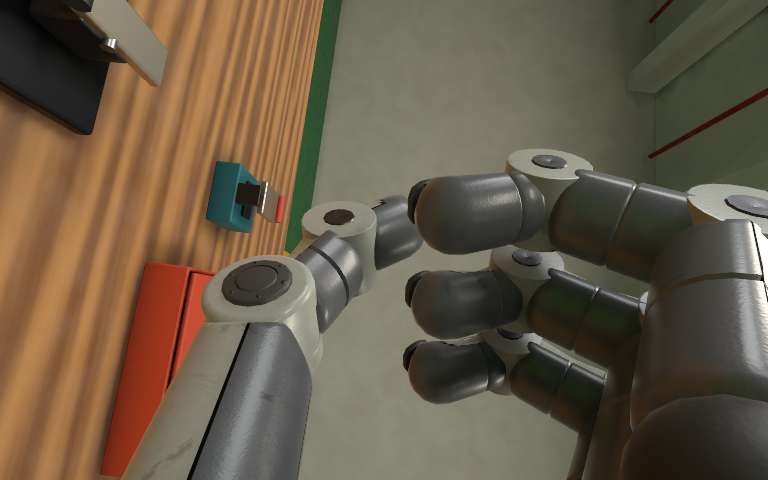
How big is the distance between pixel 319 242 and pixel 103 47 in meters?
0.274

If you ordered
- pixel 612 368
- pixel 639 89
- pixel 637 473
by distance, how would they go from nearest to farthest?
pixel 637 473
pixel 612 368
pixel 639 89

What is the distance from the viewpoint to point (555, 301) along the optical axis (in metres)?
0.109

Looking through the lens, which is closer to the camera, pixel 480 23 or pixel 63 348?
pixel 63 348

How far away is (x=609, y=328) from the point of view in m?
0.101

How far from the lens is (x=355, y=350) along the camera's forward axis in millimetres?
4934

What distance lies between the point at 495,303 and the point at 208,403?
75 mm

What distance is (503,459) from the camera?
4743 mm

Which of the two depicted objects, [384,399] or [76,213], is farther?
[384,399]

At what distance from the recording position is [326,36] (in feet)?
16.283

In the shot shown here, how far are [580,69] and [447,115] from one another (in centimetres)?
201.8

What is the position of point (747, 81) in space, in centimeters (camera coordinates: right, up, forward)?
(369.9, 161.3, 405.4)

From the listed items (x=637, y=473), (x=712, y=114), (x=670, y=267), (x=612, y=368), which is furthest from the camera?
(x=712, y=114)

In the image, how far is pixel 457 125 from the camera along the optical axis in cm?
544.2

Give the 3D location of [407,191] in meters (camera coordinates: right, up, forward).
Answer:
(0.311, 0.643, 5.280)

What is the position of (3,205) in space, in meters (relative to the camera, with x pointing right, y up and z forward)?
(-0.261, 0.024, 0.273)

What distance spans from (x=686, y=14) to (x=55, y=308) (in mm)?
6935

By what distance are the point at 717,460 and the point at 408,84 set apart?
5.922 meters

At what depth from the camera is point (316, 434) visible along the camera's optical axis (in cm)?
476.8

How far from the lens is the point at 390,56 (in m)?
5.604

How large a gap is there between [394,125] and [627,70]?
3.389m

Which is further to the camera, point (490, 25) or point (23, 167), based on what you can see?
point (490, 25)

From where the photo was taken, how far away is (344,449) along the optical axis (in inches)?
186.76
